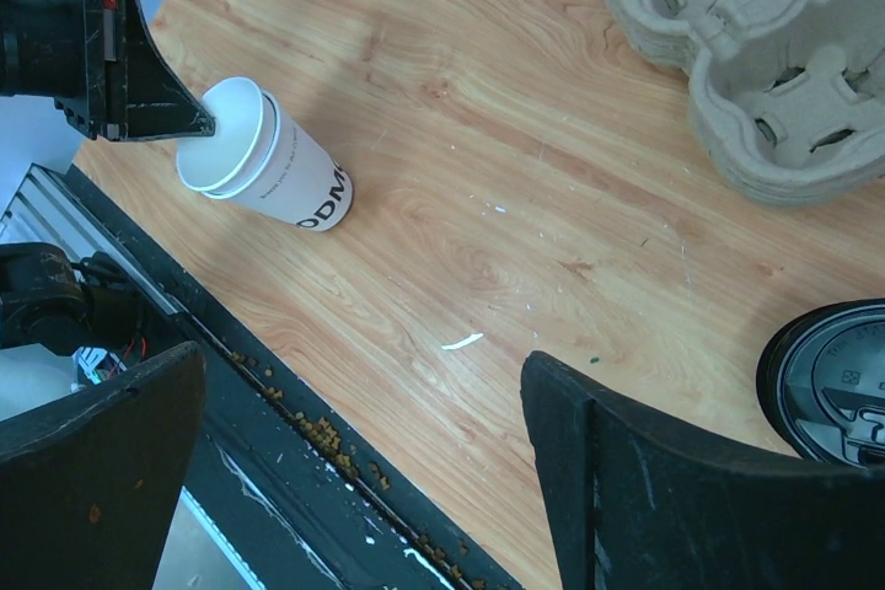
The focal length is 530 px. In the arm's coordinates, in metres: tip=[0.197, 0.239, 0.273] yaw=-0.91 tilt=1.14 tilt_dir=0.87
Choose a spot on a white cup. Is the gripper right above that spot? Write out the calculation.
White cup: pixel (259, 166)
Spot straight below the gripper: (530, 387)
Gap right in the image ≈ -0.153 m
Gap up in the image ≈ 0.150 m
Image right, in the arm's axes = (cos(yaw), sin(yaw)) = (cos(-0.91), sin(-0.91)) = (0.614, -0.790)
Image up, in the arm's axes = (-sin(yaw), cos(yaw)) = (0.790, 0.614)
Move = gap right × image right + gap up × image up = -0.153 × (0.614, -0.790) + 0.150 × (0.790, 0.614) = (0.025, 0.213) m
New position = tip + move = (0.197, 0.239) + (0.025, 0.213) = (0.222, 0.452) m
Distance to move = √(0.025² + 0.213²) = 0.214 m
Lined up (within 0.02 m)? 0.214 ≥ 0.02, so no
